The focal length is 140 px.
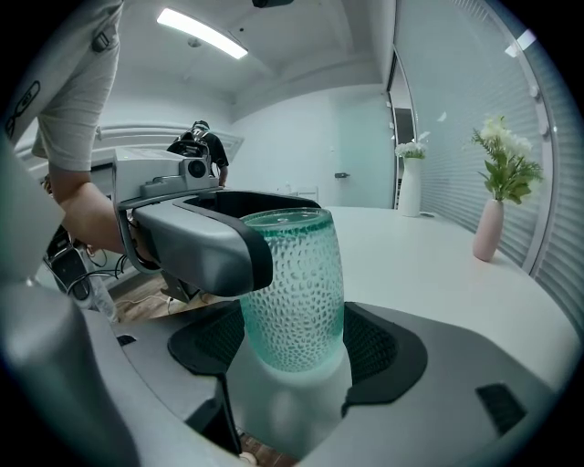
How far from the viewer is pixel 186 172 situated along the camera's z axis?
106 mm

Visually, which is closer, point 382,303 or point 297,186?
point 382,303

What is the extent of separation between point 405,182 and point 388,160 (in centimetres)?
167.8

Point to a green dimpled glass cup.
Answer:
[293,293]

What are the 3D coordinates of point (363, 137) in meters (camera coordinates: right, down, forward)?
(1.008, -1.404, 1.615)

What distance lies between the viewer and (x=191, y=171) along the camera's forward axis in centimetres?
11.0

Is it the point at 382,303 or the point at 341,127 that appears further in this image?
the point at 341,127

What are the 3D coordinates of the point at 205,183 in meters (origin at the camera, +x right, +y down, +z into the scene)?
(-0.095, -0.055, 0.128)

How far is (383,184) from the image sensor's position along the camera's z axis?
1.741 meters

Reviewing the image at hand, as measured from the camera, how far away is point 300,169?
2197 millimetres

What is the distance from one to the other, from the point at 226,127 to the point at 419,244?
11.730ft

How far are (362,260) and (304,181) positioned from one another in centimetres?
222.7

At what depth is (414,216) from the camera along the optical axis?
1.490 ft

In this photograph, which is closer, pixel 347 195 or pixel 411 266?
pixel 411 266

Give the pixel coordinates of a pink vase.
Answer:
(490, 229)

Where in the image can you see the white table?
(437, 265)

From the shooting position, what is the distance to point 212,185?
13.8cm

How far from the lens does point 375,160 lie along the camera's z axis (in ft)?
5.487

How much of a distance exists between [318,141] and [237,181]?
192.1 centimetres

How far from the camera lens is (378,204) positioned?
1.878 metres
